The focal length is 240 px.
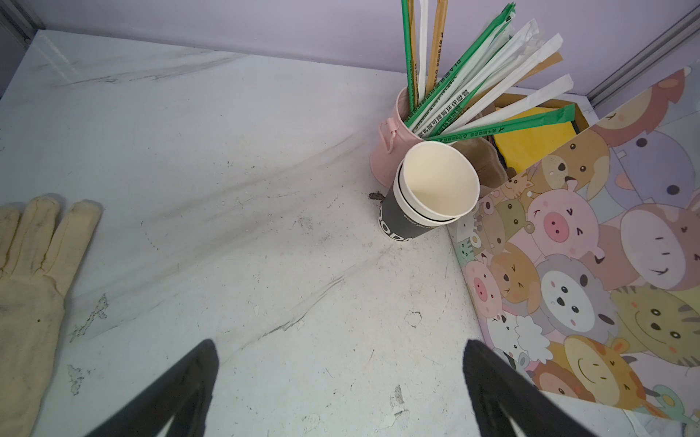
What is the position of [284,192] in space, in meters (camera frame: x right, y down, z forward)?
(-0.086, -0.031, 0.362)

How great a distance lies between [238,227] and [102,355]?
0.592 feet

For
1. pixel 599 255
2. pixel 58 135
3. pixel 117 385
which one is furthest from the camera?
pixel 58 135

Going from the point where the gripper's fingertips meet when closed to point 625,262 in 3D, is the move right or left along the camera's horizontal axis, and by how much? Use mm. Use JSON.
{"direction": "right", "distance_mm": 211}

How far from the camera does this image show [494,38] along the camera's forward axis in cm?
27.5

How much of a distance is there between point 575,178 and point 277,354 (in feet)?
1.11

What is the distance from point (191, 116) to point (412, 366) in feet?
1.50

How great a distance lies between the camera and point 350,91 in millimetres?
462

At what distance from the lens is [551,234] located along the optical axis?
23.4 cm

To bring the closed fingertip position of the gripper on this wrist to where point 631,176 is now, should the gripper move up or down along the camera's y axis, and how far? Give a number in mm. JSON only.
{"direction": "up", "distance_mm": 76}

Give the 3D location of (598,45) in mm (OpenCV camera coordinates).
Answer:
(547, -340, 526)

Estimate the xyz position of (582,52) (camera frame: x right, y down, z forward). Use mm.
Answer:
(524, -332, 537)

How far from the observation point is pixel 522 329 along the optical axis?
0.27 m

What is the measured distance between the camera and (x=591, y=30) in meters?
0.49

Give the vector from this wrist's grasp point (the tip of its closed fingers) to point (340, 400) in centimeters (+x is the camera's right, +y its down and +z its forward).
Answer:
(-0.2, 14.7, 18.6)

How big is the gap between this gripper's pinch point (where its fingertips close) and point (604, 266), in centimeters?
23.3

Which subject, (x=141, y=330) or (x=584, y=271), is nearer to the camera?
(x=584, y=271)

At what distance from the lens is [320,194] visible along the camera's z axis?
0.37 meters

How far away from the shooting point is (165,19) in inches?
16.65

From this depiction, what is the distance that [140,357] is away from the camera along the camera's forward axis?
26.1 centimetres

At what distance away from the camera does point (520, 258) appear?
0.27 meters

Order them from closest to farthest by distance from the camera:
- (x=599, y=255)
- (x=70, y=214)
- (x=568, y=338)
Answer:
(x=599, y=255)
(x=568, y=338)
(x=70, y=214)

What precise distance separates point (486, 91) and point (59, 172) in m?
0.54

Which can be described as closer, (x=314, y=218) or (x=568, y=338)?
(x=568, y=338)

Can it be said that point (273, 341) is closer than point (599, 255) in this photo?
No

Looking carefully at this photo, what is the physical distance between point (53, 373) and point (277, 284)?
0.741ft

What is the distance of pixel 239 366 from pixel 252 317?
1.92 inches
